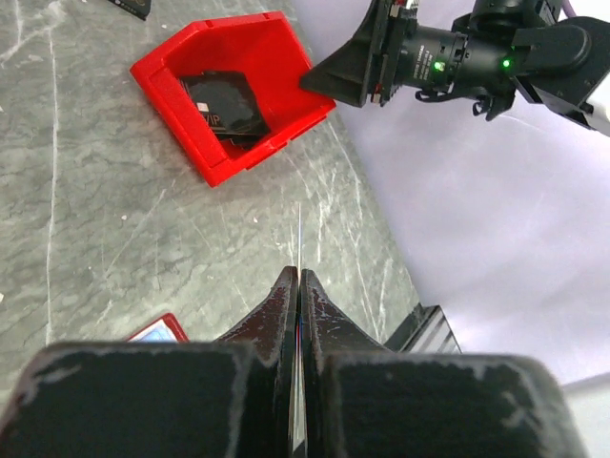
- Estimate depth: the point at (490, 51).
- 306 millimeters
- Estimate depth: the point at (79, 31).
- 314 millimeters
- Estimate depth: the point at (467, 133).
- 523 millimeters
